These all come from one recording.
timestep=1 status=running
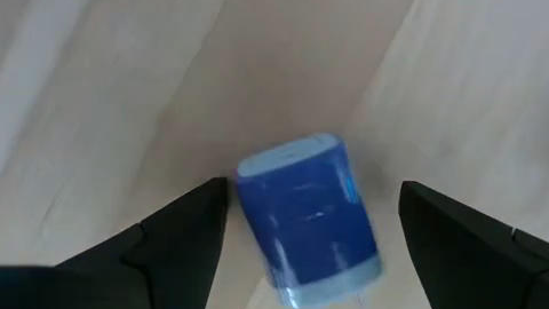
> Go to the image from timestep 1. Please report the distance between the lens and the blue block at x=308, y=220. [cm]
8.2 cm
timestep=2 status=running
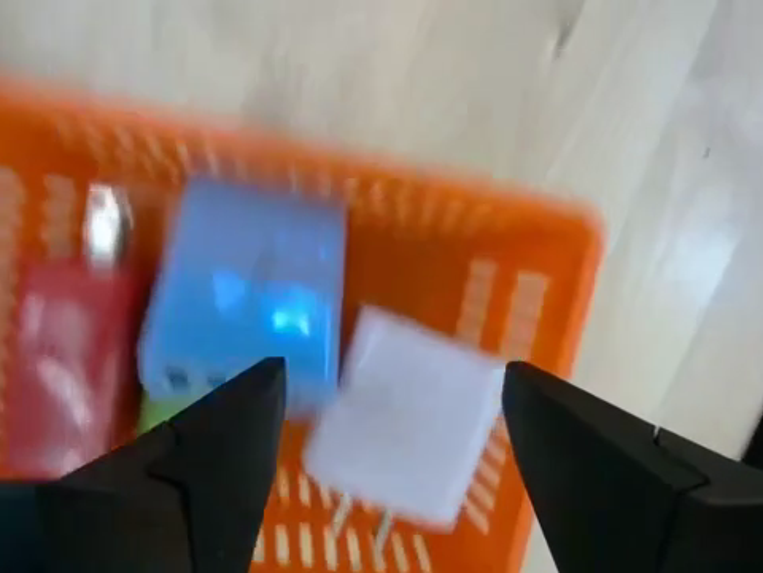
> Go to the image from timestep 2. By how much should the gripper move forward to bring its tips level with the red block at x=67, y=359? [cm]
1.2 cm
